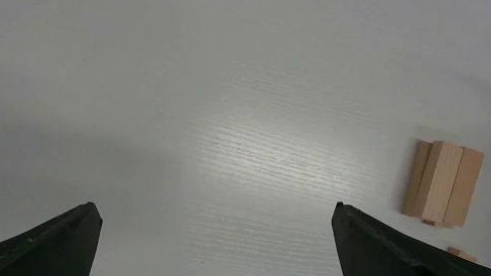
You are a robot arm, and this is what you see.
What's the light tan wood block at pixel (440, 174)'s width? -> 2.9 cm
